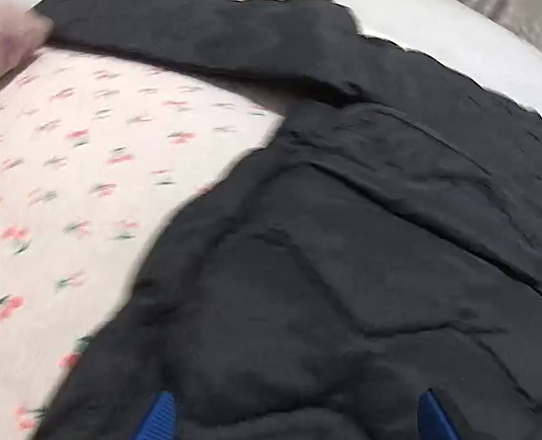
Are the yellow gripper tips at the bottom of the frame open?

They're blue, not yellow, and they're apart.

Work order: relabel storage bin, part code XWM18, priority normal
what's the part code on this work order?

XWM18

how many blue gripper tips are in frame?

Two

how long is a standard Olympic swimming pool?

An Olympic swimming pool is 50 metres long.

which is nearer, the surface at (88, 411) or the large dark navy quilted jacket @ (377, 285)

the surface at (88, 411)

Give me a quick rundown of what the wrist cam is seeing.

A dark quilted garment, apparently a padded jacket, is spread out over a pale fabric with a small red and green print. Two blue gripper tips poke in at the bottom edge, and part of something pinkish shows at the upper left.

